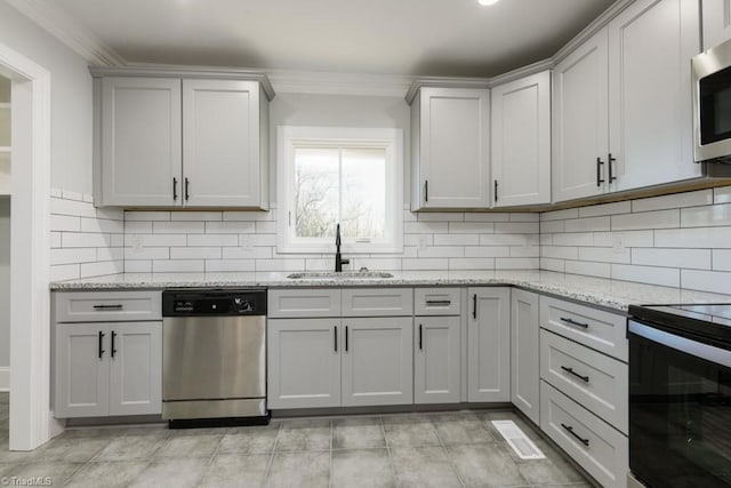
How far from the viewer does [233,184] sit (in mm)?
2504

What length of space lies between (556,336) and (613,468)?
60 cm

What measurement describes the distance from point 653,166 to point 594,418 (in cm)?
115

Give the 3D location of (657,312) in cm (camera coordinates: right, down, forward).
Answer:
(100, 24, 126)

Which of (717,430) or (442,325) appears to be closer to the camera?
(717,430)

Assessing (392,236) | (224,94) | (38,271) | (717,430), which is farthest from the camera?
(392,236)

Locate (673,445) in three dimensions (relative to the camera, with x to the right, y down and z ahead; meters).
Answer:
(1.01, 0.66, 1.21)

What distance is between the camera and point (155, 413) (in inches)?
86.4

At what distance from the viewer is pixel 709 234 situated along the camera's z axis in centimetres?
170

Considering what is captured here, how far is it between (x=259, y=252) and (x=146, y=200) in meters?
0.83

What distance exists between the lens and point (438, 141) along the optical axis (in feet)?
8.60

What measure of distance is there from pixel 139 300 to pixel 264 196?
3.36 feet

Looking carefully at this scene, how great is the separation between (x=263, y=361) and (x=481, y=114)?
223cm

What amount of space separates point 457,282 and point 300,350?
42.3 inches

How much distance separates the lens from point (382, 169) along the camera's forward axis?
118 inches

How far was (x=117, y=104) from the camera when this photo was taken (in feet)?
8.02

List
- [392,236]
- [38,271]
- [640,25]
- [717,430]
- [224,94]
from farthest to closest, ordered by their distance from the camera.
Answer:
[392,236], [224,94], [38,271], [640,25], [717,430]

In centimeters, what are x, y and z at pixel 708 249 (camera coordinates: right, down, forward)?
(160, 3, 171)

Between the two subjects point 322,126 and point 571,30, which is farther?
point 322,126

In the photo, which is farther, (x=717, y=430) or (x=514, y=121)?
(x=514, y=121)

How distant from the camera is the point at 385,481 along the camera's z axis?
1.73m

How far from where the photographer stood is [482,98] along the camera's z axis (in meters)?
2.63

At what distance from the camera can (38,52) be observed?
204cm
